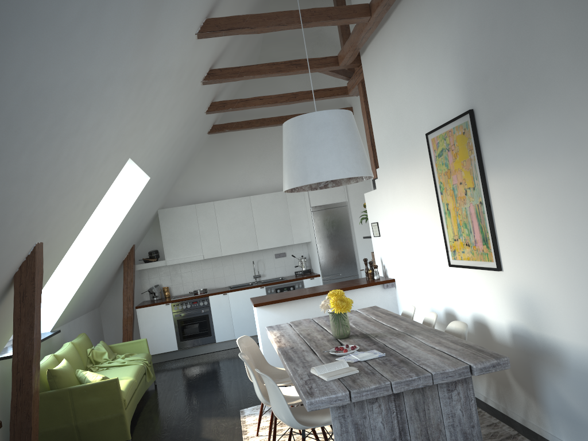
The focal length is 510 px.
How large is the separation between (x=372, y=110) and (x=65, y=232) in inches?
138

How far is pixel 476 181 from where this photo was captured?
375 centimetres

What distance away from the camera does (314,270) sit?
28.3 feet

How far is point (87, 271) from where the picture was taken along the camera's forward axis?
608cm

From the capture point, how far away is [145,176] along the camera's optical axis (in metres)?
6.07

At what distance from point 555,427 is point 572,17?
2497mm

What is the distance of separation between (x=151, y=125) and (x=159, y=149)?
934 mm

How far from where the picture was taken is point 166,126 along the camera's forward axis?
17.9 feet

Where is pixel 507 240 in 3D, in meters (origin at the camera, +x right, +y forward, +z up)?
(1.47, 3.52, -0.14)

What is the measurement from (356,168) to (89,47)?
1851mm

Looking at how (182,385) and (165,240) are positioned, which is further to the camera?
(165,240)

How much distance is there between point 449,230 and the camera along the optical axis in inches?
170

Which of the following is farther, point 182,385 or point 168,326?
point 168,326

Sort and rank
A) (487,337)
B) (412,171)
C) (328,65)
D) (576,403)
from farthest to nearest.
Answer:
(328,65), (412,171), (487,337), (576,403)

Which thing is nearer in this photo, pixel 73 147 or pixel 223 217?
pixel 73 147

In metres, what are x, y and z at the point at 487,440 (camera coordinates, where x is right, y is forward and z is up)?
(1.33, 3.51, -1.52)

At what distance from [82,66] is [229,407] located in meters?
3.63

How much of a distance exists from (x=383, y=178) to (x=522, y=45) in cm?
287

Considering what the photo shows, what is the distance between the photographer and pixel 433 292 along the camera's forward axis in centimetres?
492

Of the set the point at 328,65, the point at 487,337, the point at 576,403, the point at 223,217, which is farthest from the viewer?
the point at 223,217

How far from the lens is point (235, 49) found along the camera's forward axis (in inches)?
257

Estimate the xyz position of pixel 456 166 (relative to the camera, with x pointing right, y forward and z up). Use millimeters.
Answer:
(1281, 4006, 427)

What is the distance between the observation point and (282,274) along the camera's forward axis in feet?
29.2
